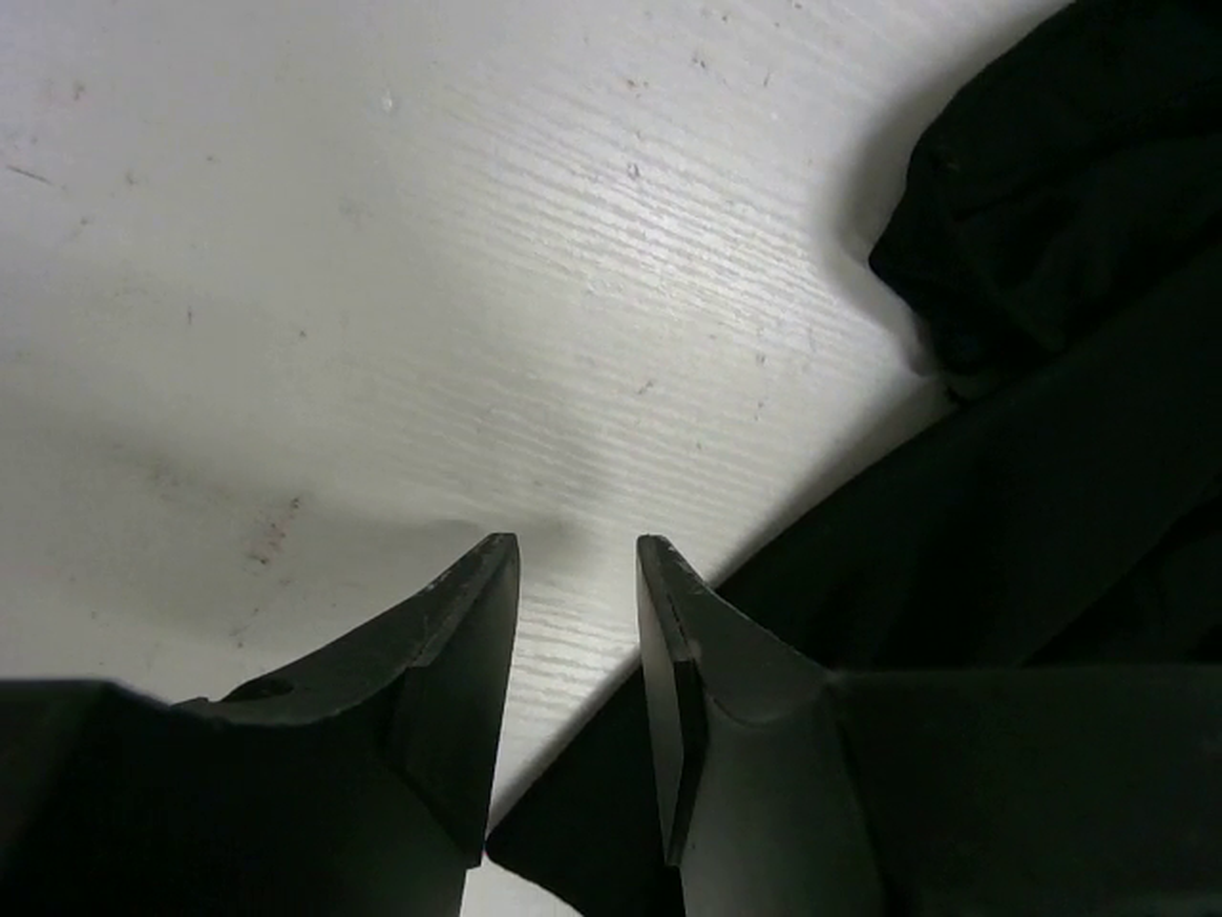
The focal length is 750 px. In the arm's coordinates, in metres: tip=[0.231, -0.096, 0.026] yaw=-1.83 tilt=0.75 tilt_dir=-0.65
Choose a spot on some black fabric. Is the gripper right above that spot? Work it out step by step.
Black fabric: at (1041, 530)
Spot straight below the gripper: (548, 528)
Offset right in the image ≈ 0.122 m
Offset up in the image ≈ -0.007 m
Image right, in the arm's axes = (cos(yaw), sin(yaw)) = (cos(-1.83), sin(-1.83)) = (-0.256, -0.967)
Image up, in the arm's axes = (-sin(yaw), cos(yaw)) = (0.967, -0.256)
Move = offset right × image right + offset up × image up = 0.122 × (-0.256, -0.967) + (-0.007) × (0.967, -0.256) = (-0.038, -0.116) m
Target = tip + move = (0.231, -0.096) + (-0.038, -0.116) = (0.193, -0.212) m
Length of the move = √((-0.038)² + (-0.116)²) = 0.122 m
Lined up (within 0.02 m)? 0.122 ≥ 0.02, so no
